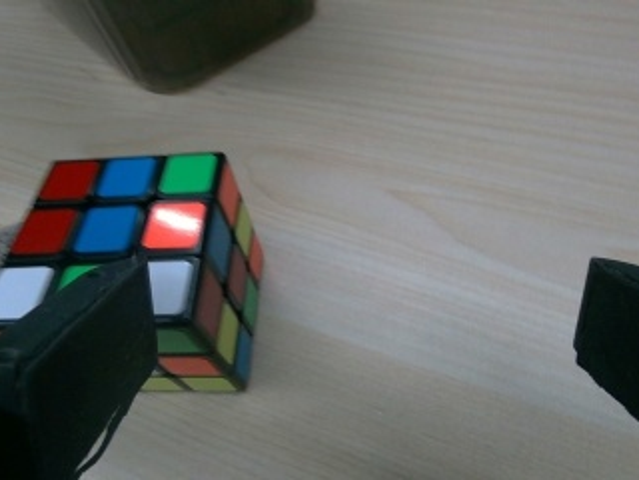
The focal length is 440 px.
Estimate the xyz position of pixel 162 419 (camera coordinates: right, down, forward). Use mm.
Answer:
(-52, 59, 144)

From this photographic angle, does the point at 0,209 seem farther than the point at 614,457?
Yes

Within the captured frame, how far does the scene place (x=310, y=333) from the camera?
0.15 meters

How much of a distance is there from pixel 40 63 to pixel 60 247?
223 millimetres

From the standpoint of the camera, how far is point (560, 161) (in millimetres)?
186

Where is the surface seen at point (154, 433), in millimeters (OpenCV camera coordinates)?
(-54, 63, 141)

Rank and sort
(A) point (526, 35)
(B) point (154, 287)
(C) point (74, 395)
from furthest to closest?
(A) point (526, 35) → (B) point (154, 287) → (C) point (74, 395)

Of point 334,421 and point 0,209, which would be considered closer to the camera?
point 334,421

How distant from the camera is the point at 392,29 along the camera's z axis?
10.00 inches

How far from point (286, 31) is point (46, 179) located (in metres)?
0.18

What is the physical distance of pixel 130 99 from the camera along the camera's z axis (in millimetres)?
242

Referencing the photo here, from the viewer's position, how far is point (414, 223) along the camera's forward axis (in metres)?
0.18

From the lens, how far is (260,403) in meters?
0.14

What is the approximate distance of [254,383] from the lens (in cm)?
14.7

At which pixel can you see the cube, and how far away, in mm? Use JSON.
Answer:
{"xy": [174, 229], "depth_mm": 114}

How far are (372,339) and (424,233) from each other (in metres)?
0.05

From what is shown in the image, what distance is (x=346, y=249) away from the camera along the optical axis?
0.17 metres

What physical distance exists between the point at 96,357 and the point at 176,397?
0.297 ft
